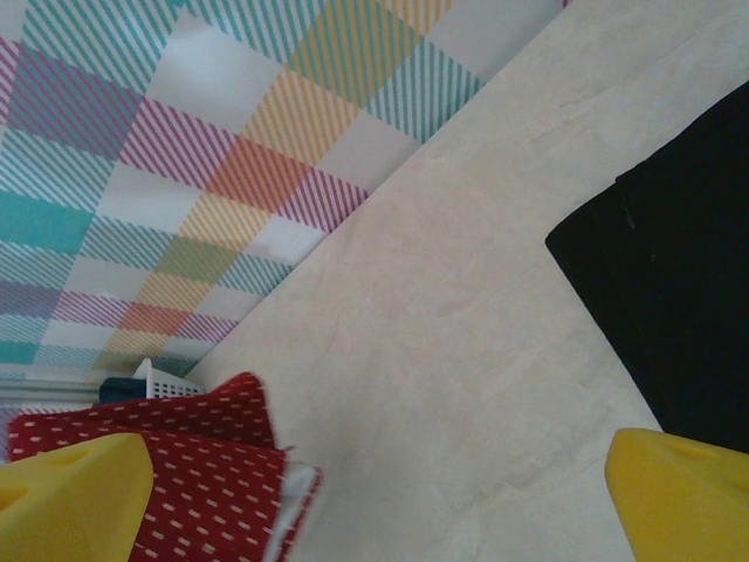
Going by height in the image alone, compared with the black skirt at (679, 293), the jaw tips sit lower.
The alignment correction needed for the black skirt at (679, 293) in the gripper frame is 17.8 centimeters right and 5.0 centimeters down.
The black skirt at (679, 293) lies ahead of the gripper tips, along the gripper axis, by 16.8 centimeters.
